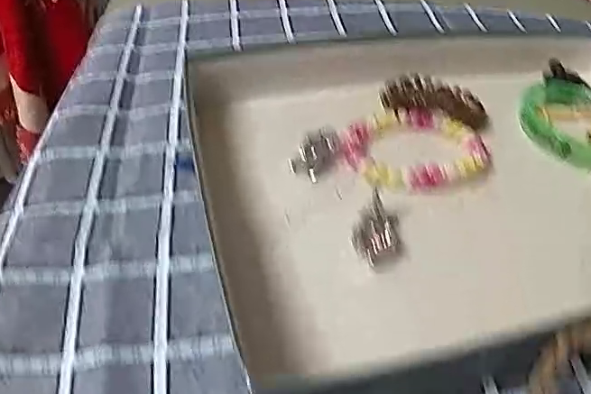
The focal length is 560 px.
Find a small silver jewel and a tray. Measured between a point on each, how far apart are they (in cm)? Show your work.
Small silver jewel: at (376, 236), depth ≈ 23.5 cm
Tray: at (531, 249), depth ≈ 23.7 cm
Gap in the image plane ≈ 7.0 cm
Depth gap = 23.7 − 23.5 = 0.2 cm
Distance = √(gap in the image plane² + depth gap²) = √(7.0² + 0.2²) = 7.0 cm
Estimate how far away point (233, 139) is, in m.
0.282
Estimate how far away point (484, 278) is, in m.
0.226
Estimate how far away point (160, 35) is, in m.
0.374
